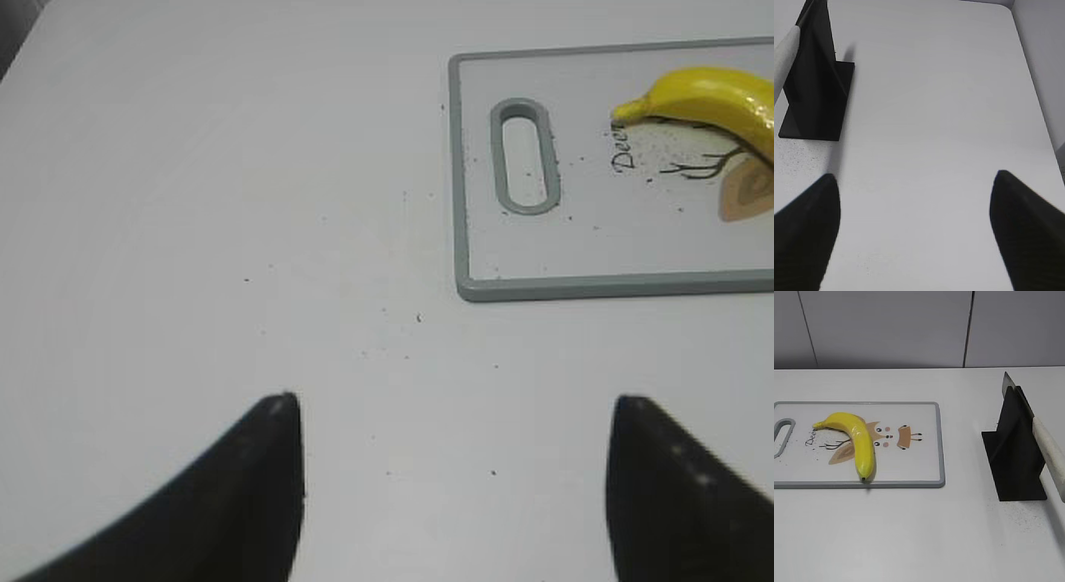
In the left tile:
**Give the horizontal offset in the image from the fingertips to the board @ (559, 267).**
2.5 in right

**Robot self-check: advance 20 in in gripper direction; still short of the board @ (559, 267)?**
no

